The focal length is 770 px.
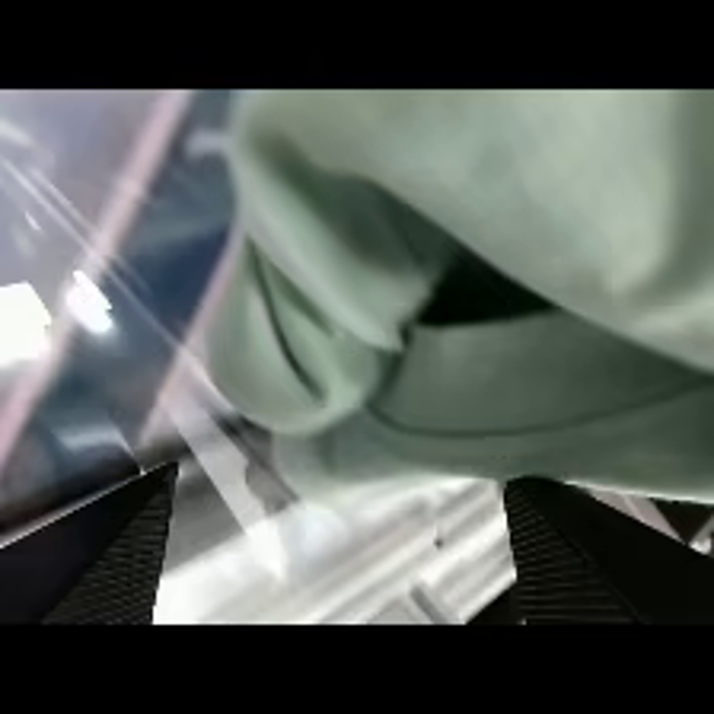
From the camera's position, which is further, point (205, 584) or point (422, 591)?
point (422, 591)

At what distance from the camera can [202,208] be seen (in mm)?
154

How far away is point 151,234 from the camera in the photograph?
0.150m

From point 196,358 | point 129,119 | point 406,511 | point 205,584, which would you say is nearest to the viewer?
point 129,119

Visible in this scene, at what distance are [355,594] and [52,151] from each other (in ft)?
0.903

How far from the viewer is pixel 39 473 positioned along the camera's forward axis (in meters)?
0.172

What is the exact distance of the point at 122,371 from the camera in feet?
0.554

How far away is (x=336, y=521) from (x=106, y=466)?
0.131 m

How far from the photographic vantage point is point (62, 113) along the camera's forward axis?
121mm

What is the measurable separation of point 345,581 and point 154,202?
0.808 ft

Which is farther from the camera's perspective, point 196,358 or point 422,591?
point 422,591

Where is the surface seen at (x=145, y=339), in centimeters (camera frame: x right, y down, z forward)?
(-4.1, -0.7, 16.7)

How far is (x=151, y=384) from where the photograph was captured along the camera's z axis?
178 mm

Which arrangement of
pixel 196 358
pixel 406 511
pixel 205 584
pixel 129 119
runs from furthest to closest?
1. pixel 406 511
2. pixel 205 584
3. pixel 196 358
4. pixel 129 119

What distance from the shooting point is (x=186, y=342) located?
0.177 metres

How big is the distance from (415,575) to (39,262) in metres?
0.281

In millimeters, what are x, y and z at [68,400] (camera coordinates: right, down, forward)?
(-56, 7, 164)

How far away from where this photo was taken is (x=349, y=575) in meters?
0.352

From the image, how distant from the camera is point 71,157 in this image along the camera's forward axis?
0.126 m

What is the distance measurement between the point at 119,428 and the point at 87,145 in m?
0.074

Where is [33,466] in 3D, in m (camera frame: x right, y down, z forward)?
(-0.066, 0.022, 0.170)
